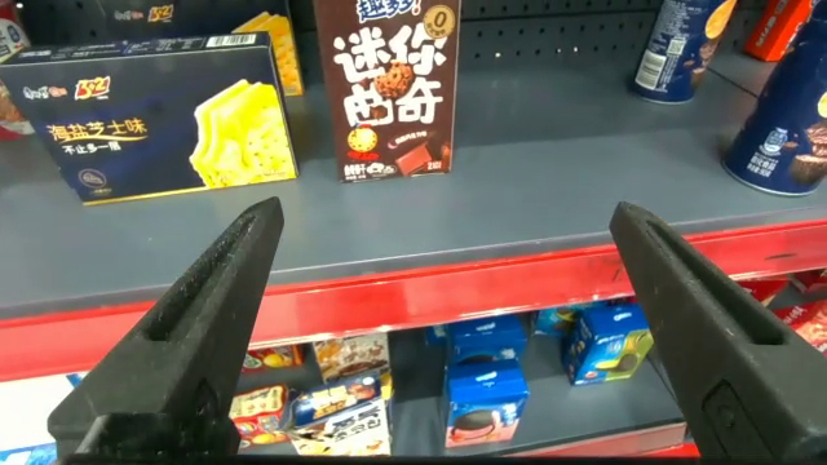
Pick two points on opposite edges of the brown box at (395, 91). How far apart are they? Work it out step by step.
Physical size ≈ 8.5 cm
Edge pixels: (328, 91), (455, 91)
Apparent size = 455 - 328 = 127 px
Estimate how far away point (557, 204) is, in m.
0.320
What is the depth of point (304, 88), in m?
0.445
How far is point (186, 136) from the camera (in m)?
0.288
